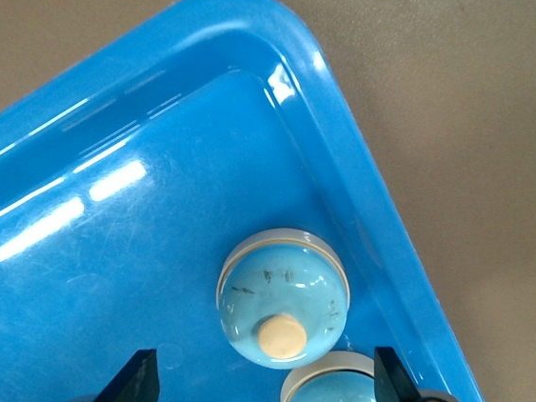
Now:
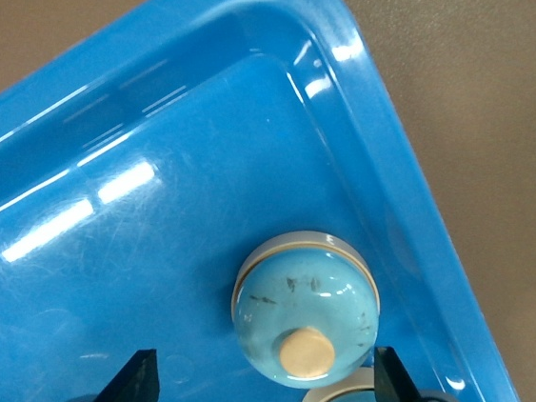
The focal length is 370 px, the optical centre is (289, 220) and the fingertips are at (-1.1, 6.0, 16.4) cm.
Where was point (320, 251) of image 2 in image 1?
[293, 246]
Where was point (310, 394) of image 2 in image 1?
[291, 376]
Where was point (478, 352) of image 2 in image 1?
[436, 335]
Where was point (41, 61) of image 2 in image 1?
[41, 80]
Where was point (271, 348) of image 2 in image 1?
[251, 333]
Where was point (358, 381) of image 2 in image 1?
[332, 363]
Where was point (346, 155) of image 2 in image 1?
[316, 161]
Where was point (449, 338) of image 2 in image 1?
[411, 323]
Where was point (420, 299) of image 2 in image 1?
[385, 288]
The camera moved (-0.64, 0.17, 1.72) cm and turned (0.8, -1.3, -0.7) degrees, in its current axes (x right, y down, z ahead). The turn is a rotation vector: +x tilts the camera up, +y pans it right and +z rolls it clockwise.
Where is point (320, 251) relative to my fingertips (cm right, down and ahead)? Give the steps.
In image 1: (293, 246)
Lens distortion: small
With the camera's turn undone = (293, 246) rotated by (-0.8, 1.3, 0.7) degrees = (301, 251)
Parallax in x = 301 - 320 = -19 px
Pixels from centre = 301 - 289 = 12 px
Depth = (focal length * move right - pixels from centre * move ahead) / parallax = (370 * (-0.64) - 12 * 1.72) / (-19) = (-236.8 - 20.64) / (-19) = -257.44 / (-19) = 13.5 cm
Right of the camera = (x - centre x) * depth / focal length = (320 - 289) * 13.5 / 370 = 1.1 cm
Down from the camera = (y - centre y) * depth / focal length = (251 - 220) * 13.5 / 370 = 1.1 cm
From the fingertips = (right, down, depth) - fingertips = (1.1, 1.1, 13.5) - (-1.1, 6.0, 16.4) = (2.2, -4.9, -2.9) cm
Between the fingers? no
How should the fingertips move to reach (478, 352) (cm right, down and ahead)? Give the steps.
In image 1: (436, 335)
Lens distortion: small
With the camera's turn undone = (436, 335) rotated by (-0.8, 1.3, 0.7) degrees = (445, 344)
Parallax in x = 445 - 478 = -33 px
Pixels from centre = 445 - 289 = 156 px
Depth = (focal length * move right - pixels from centre * move ahead) / parallax = (370 * (-0.64) - 156 * 1.72) / (-33) = (-236.8 - 268.32) / (-33) = -505.12 / (-33) = 15.3 cm
Right of the camera = (x - centre x) * depth / focal length = (478 - 289) * 15.3 / 370 = 7.8 cm
Down from the camera = (y - centre y) * depth / focal length = (352 - 220) * 15.3 / 370 = 5.5 cm
From the fingertips = (right, down, depth) - fingertips = (7.8, 5.5, 15.3) - (-1.1, 6.0, 16.4) = (8.9, -0.5, -1.1) cm
Between the fingers? no
